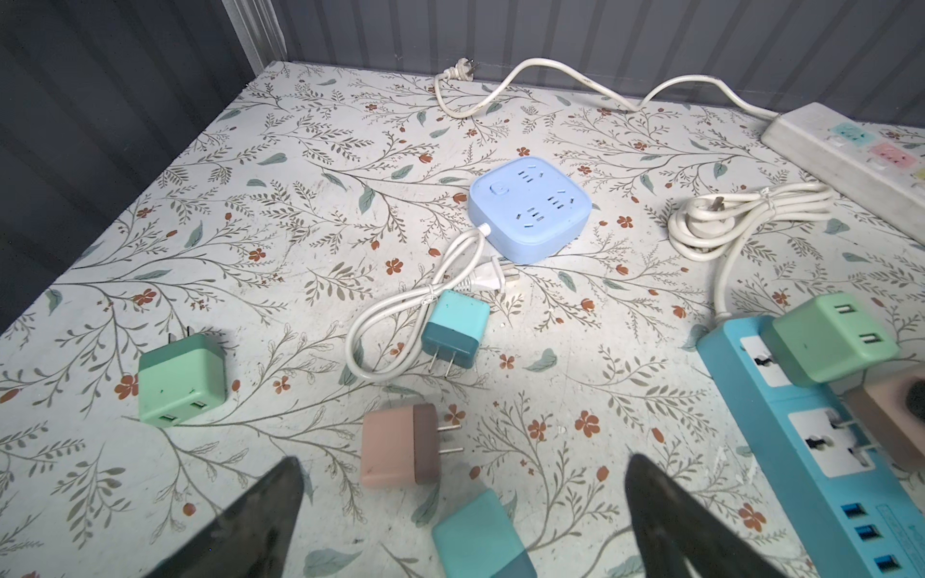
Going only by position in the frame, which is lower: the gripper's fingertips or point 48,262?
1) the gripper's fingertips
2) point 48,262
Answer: 1
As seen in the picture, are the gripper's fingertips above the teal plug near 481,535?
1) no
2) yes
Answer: 2
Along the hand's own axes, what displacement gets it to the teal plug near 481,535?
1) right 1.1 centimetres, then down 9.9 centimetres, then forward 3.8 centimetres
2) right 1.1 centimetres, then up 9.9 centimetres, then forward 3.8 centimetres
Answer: 1
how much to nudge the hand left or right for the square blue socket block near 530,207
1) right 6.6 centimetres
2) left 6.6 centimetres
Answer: 1
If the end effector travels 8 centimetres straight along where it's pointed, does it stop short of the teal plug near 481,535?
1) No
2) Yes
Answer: 1
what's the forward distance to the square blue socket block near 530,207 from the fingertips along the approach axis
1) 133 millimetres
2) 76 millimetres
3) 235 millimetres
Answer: 3
